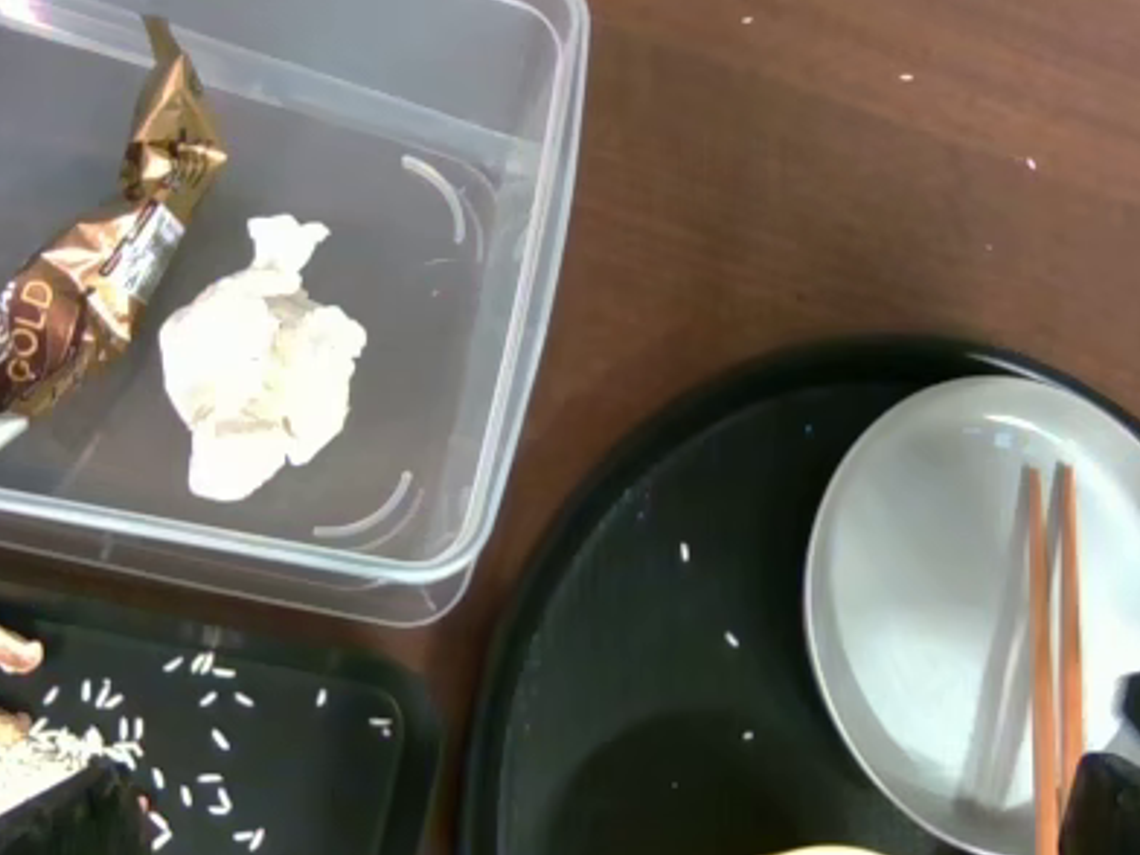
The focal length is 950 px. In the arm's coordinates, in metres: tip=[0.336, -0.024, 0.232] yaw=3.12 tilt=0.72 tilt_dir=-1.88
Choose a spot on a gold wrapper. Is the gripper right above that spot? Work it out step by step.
Gold wrapper: pixel (77, 295)
Where the gripper would land: (435, 729)
Gap right in the picture ≈ -0.121 m
Gap up in the picture ≈ 0.132 m
Picture right, in the arm's axes = (cos(yaw), sin(yaw)) = (cos(3.12), sin(3.12)) = (-1.000, 0.022)
Picture up, in the arm's axes = (-sin(yaw), cos(yaw)) = (-0.022, -1.000)
Move = gap right · picture right + gap up · picture up = -0.121 · (-1.000, 0.022) + 0.132 · (-0.022, -1.000) = (0.118, -0.135) m
New position = tip + move = (0.336, -0.024) + (0.118, -0.135) = (0.454, -0.159) m
Length of the move = √(0.118² + (-0.135)²) = 0.179 m
Lined up (within 0.02 m)? 0.179 ≥ 0.02, so no
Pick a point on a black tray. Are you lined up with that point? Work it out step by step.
Black tray: pixel (658, 760)
Where the gripper would land: (435, 729)
Gap right in the picture ≈ 0.079 m
Gap up in the picture ≈ -0.010 m
Picture right, in the arm's axes = (cos(yaw), sin(yaw)) = (cos(3.12), sin(3.12)) = (-1.000, 0.022)
Picture up, in the arm's axes = (-sin(yaw), cos(yaw)) = (-0.022, -1.000)
Move = gap right · picture right + gap up · picture up = 0.079 · (-1.000, 0.022) + (-0.010) · (-0.022, -1.000) = (-0.079, 0.012) m
New position = tip + move = (0.336, -0.024) + (-0.079, 0.012) = (0.257, -0.012) m
Length of the move = √((-0.079)² + 0.012²) = 0.080 m
Lined up (within 0.02 m)? 0.080 ≥ 0.02, so no
